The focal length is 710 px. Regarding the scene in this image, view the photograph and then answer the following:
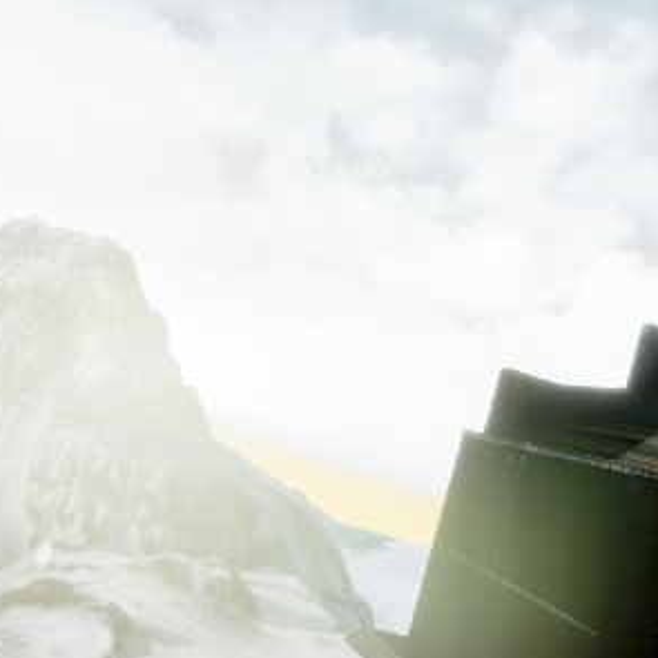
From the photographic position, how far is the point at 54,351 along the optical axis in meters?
11.4

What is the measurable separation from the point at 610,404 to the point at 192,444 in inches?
259

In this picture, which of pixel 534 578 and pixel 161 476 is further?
pixel 161 476

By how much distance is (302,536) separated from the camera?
1425 cm

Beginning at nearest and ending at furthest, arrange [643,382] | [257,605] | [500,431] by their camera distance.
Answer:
1. [257,605]
2. [500,431]
3. [643,382]

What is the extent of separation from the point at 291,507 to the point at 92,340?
581 cm

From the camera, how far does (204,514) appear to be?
35.3 ft

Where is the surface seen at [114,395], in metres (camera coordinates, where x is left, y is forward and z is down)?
(3.50, 11.10, 1.11)

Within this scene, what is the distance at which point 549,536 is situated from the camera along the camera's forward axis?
24.6 feet

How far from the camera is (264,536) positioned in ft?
38.2

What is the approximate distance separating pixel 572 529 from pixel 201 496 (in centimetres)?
570

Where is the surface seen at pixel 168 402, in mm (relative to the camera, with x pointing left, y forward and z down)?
(2814, 11983, 1299)

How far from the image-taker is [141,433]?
435 inches

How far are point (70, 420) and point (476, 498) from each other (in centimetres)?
595

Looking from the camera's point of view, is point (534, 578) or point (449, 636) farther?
point (449, 636)

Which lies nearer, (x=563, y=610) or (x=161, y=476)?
(x=563, y=610)

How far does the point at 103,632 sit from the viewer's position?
6200 millimetres

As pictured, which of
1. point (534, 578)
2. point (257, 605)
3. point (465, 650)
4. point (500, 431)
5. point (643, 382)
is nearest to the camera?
point (534, 578)

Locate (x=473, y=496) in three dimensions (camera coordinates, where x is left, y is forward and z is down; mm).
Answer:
(-1630, 8849, 2011)

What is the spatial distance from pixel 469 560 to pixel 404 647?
1318 millimetres

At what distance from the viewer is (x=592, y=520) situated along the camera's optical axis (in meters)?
7.06

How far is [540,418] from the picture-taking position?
9263 millimetres

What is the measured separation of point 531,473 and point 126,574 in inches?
184
